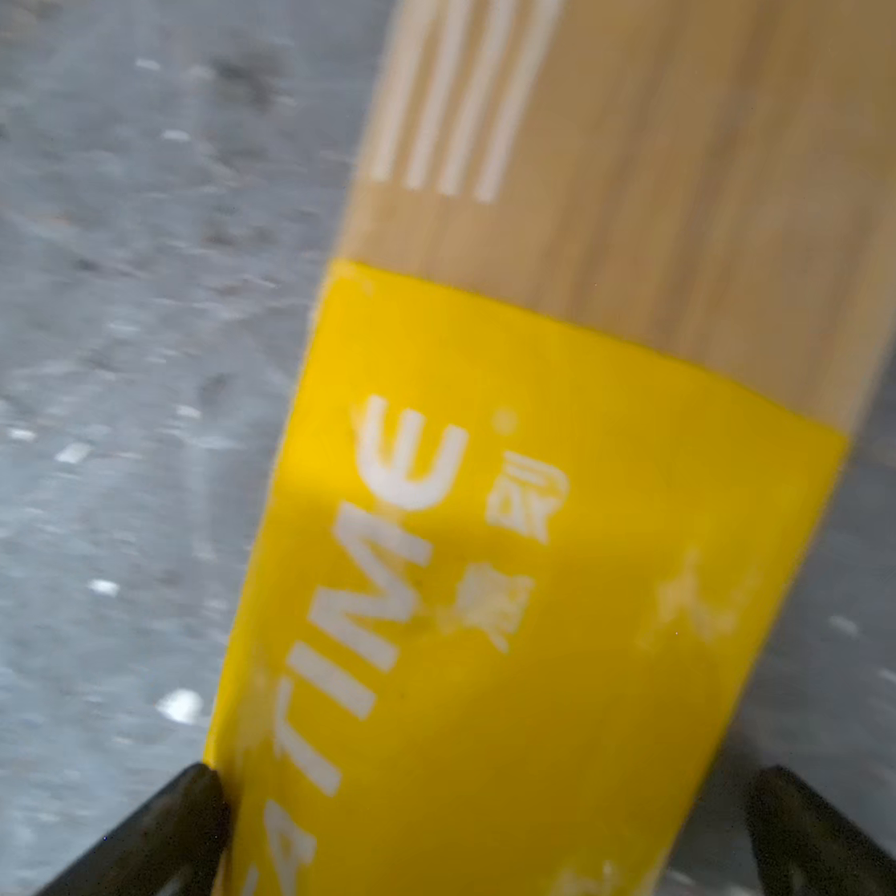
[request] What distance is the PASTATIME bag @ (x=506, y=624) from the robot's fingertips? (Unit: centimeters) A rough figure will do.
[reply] 4 centimeters
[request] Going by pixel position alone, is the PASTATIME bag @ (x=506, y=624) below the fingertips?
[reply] no
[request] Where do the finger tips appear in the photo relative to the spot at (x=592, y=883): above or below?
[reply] above
